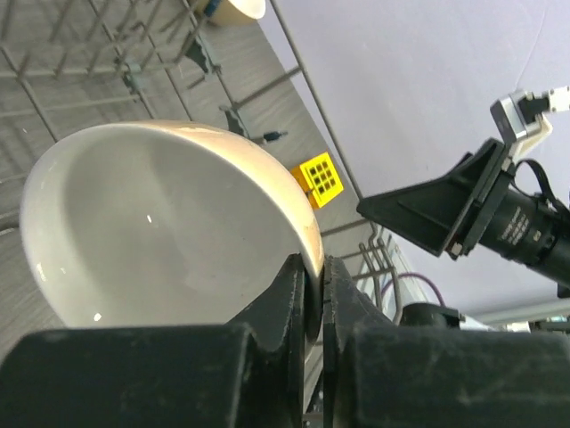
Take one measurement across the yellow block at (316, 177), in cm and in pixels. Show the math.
True span ~ 6.5 cm
Endpoints: (308, 161), (328, 201)
Span in pixels = sqrt((328 - 308)**2 + (201 - 161)**2) = 45 px
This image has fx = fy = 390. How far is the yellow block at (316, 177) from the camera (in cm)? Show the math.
Distance from the camera = focal length * true span / span in pixels = 390 * 6.5 / 45 = 56.3 cm
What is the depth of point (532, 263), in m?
0.328
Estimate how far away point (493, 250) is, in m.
0.333
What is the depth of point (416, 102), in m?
0.646
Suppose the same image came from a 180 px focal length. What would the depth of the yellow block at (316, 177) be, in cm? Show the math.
Distance from the camera = focal length * true span / span in pixels = 180 * 6.5 / 45 = 26.0 cm
